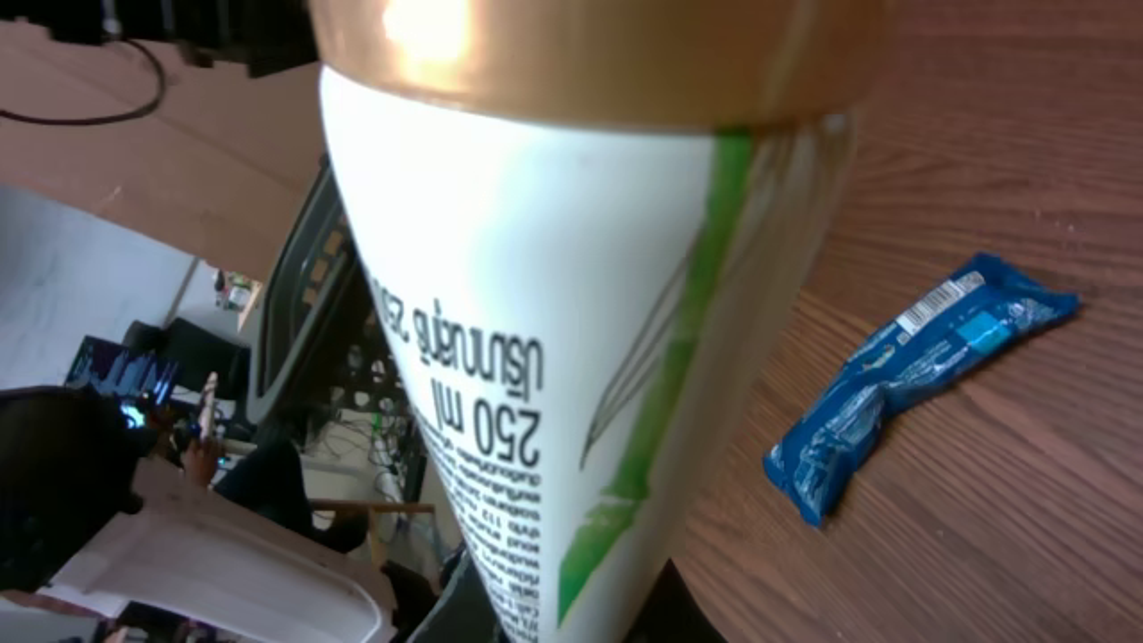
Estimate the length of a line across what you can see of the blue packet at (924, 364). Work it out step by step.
Physical span ≈ 18.2 cm
Opposite edges: (778, 486), (1028, 278)
Span in pixels = √((1028 − 778)² + (486 − 278)²) = 325 px
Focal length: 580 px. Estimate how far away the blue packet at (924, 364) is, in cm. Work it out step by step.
Distance = focal length × physical span ÷ span in pixels = 580 × 18.2 ÷ 325 = 32.5 cm
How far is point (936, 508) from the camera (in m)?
0.32
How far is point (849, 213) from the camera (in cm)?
42.9
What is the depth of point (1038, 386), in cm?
30.3
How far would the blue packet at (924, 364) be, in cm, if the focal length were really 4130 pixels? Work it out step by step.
Distance = focal length × physical span ÷ span in pixels = 4130 × 18.2 ÷ 325 = 231.3 cm
